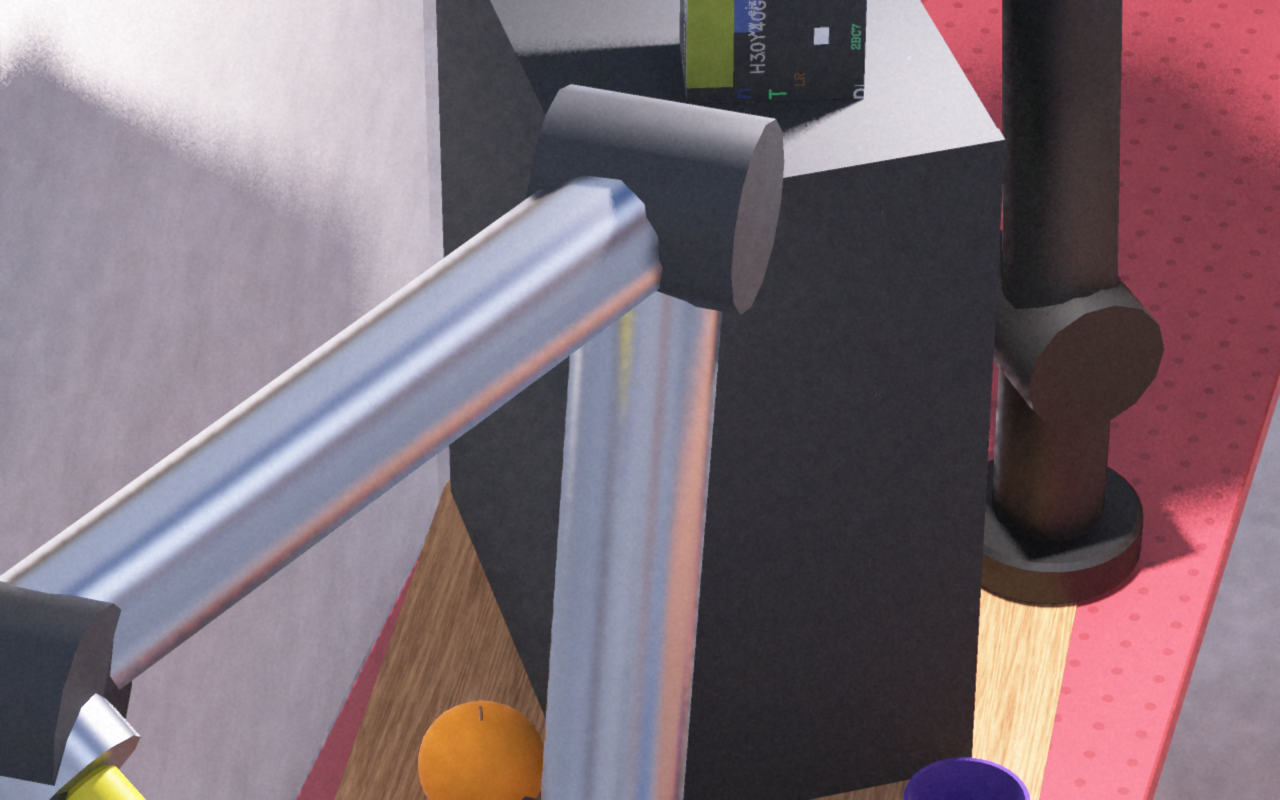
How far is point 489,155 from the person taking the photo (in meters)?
3.168

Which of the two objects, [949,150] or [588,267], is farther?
[949,150]

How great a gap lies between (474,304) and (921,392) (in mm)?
446

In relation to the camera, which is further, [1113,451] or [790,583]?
[1113,451]

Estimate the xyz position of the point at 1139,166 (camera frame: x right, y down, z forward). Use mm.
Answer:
(367, -171, 3789)

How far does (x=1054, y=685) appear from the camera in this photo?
10.942 feet

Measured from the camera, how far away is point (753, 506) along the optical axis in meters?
3.087

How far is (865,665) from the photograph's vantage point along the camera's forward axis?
10.476 ft

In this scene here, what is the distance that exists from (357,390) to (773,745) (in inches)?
24.95

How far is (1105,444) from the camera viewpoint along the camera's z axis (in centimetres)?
337.0

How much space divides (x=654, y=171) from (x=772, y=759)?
575mm

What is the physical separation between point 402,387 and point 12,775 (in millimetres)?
304

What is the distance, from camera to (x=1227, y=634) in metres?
4.555

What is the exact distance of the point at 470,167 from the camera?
10.602ft

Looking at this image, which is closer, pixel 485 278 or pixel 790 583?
pixel 485 278

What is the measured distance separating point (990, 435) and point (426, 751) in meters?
0.539

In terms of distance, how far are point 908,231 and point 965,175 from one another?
0.047 meters

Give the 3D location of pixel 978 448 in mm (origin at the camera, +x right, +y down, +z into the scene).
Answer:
(204, 29, 3111)

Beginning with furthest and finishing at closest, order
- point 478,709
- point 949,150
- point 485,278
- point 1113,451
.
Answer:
point 1113,451 > point 478,709 > point 949,150 > point 485,278

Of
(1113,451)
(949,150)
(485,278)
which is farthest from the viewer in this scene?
(1113,451)

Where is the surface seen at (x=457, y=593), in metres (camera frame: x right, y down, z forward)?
(-0.121, 0.128, 3.407)

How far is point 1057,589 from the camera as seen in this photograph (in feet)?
11.107

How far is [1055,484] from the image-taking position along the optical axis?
3.365 m
